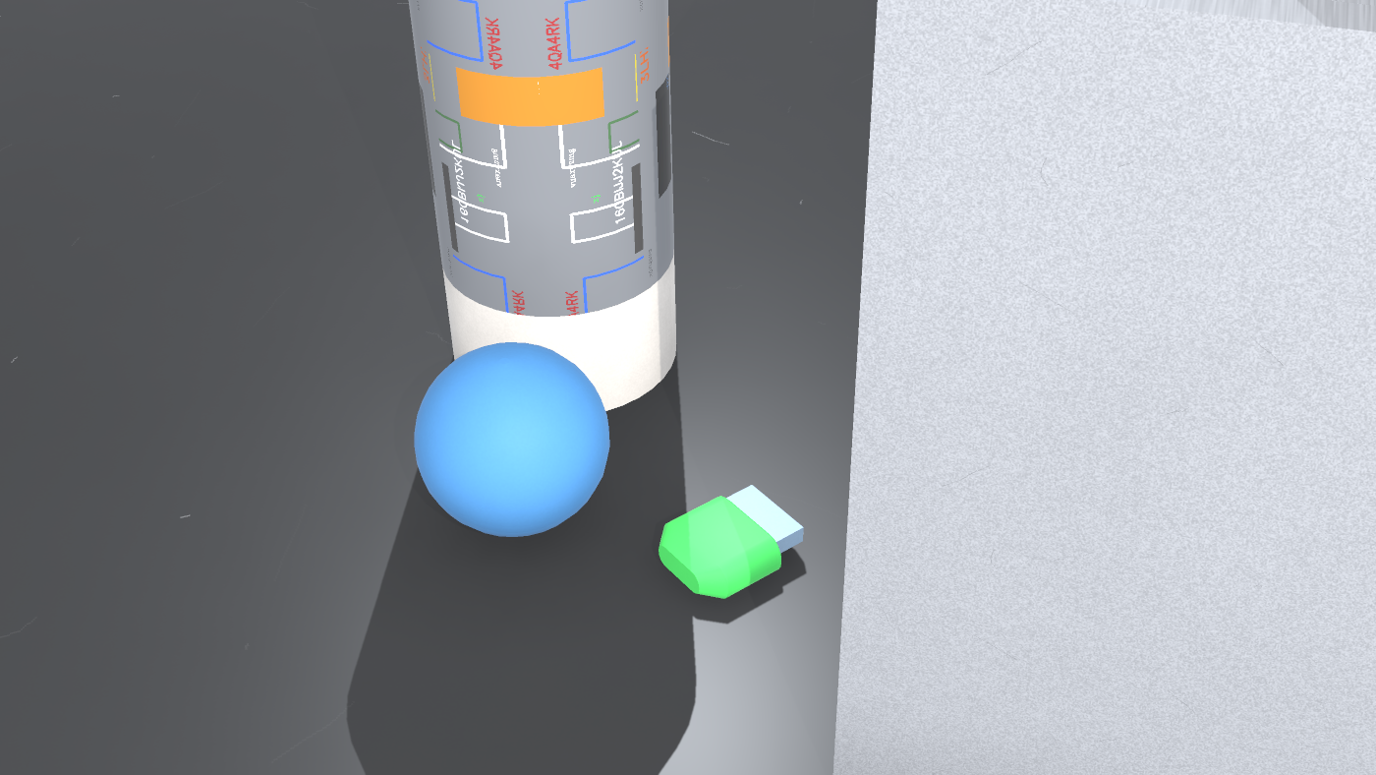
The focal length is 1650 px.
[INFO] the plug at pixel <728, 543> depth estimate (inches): 18.5
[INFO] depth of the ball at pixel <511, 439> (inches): 17.9
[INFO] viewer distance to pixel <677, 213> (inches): 25.0
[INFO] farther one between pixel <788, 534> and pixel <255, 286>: pixel <255, 286>
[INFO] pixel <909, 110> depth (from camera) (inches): 11.7
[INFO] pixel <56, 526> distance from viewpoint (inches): 19.6
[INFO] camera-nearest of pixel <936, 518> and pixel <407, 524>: pixel <936, 518>
